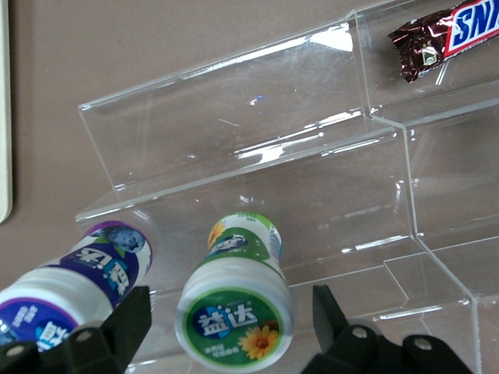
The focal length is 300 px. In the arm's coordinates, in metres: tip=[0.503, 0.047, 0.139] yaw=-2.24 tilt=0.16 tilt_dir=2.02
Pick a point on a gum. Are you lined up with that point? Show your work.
Gum: pixel (230, 294)
Spot straight below the gripper: (234, 290)
Gap right in the picture ≈ 0.001 m
Gap up in the picture ≈ 0.013 m
Picture right, in the arm's axes = (cos(yaw), sin(yaw)) = (cos(-2.24), sin(-2.24)) = (-0.620, -0.784)
Picture up, in the arm's axes = (-sin(yaw), cos(yaw)) = (0.784, -0.620)
Move = gap right × picture right + gap up × picture up = 0.001 × (-0.620, -0.784) + 0.013 × (0.784, -0.620) = (0.010, -0.009) m
Goal = tip + move = (0.503, 0.047) + (0.010, -0.009) = (0.513, 0.038) m
Distance to move = √(0.010² + (-0.009)²) = 0.013 m
Lined up (within 0.02 m)? 0.013 < 0.02, so yes
